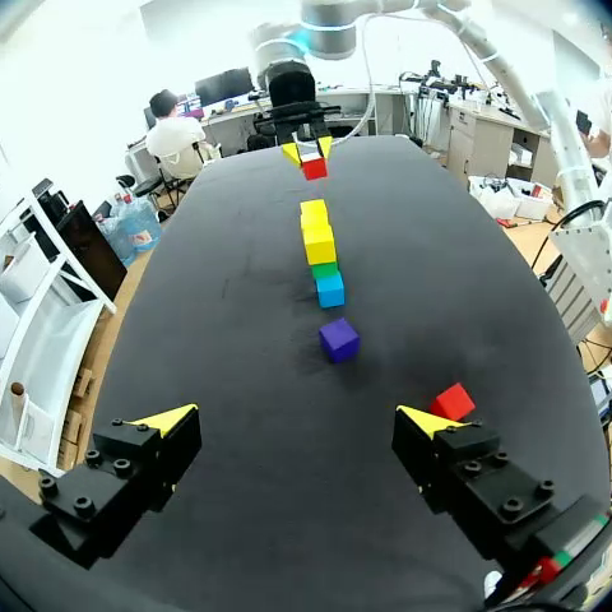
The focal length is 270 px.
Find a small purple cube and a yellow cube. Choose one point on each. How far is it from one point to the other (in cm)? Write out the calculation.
Small purple cube: at (338, 337), depth: about 26.8 cm
Yellow cube: at (318, 236), depth: about 27.7 cm
Difference in the image plane: about 10.7 cm
Depth difference = 27.7 - 26.8 = 0.9 cm
Distance = sqrt(difference in the image plane^2 + depth difference^2) = sqrt(10.7^2 + 0.9^2) = 10.7 cm
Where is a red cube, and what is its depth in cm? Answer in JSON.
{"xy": [454, 404], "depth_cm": 20.3}
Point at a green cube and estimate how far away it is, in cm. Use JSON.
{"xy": [321, 270], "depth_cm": 31.0}
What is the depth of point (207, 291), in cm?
38.3
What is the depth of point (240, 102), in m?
2.040
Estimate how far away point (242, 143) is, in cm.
249.4
